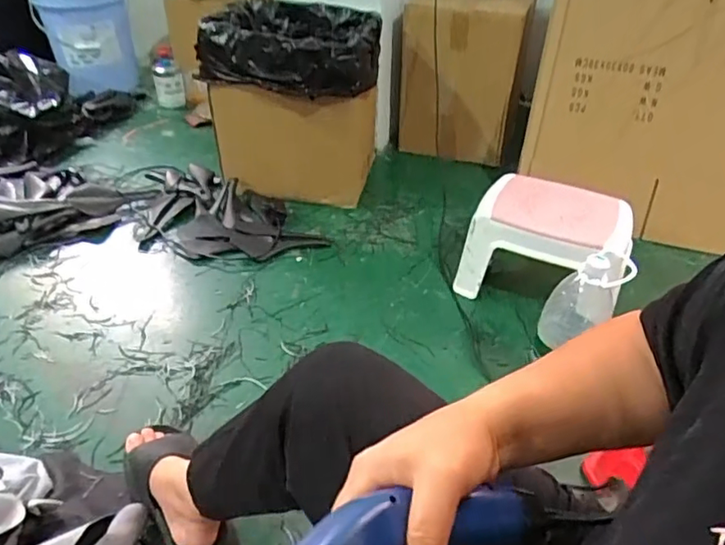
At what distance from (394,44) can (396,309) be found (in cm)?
73.1

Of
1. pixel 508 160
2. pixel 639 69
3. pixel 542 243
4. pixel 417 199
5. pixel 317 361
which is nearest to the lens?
pixel 317 361

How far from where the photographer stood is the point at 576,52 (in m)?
1.344

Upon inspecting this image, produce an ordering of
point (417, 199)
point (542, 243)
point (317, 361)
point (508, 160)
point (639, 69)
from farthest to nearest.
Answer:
point (508, 160) → point (417, 199) → point (639, 69) → point (542, 243) → point (317, 361)

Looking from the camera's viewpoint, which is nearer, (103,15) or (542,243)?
(542,243)

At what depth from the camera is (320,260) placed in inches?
51.45

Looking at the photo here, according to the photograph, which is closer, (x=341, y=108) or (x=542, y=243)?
(x=542, y=243)

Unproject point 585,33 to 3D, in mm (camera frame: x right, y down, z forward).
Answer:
(533, -571, 1349)

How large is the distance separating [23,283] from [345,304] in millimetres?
683

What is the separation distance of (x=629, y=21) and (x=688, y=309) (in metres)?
1.181

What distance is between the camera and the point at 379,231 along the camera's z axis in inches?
54.88

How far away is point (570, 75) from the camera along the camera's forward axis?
1.351 m

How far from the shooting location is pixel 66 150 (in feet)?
5.333

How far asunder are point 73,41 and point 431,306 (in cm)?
136.8

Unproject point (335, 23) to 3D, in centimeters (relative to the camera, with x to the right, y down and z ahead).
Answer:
(-7.3, -66.0, 149.7)

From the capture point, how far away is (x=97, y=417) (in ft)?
3.118

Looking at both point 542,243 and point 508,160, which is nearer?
point 542,243

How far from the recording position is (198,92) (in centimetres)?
185.2

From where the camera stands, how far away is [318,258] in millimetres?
1310

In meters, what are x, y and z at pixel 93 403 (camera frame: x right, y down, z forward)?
(-0.462, 0.224, 0.968)

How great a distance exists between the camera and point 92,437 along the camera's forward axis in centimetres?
92.1

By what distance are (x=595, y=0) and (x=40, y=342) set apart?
143.4cm

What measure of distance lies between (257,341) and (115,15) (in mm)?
1149
